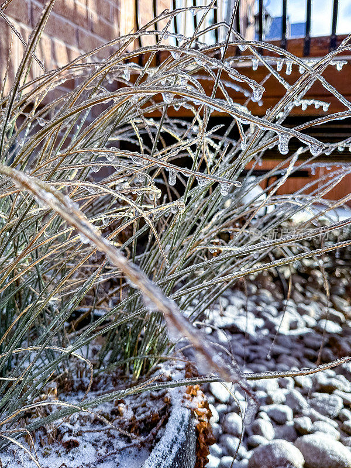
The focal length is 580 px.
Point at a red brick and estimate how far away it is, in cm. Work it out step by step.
Position in the image: (63, 53)
Edges: (52, 50), (78, 56)
Size in the image = sqrt((78 - 52)^2 + (56 - 50)^2) = 27 px
True size ≈ 14.0 cm
Distance from the camera = focal length * true size / size in the image = 580 * 14.0 / 27 = 300.7 cm
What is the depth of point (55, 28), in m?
2.896
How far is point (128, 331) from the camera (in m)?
1.925
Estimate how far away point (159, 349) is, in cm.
192.7
